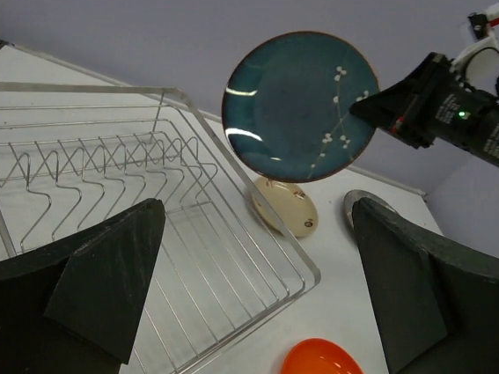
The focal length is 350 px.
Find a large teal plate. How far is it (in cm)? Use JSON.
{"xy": [289, 125], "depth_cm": 47.4}
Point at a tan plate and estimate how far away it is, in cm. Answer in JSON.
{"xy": [293, 206], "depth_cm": 70.8}
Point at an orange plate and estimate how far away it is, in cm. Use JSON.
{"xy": [313, 355], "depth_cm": 48.7}
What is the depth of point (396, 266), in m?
0.10
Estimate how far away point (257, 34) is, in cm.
69.4
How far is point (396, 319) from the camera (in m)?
0.10
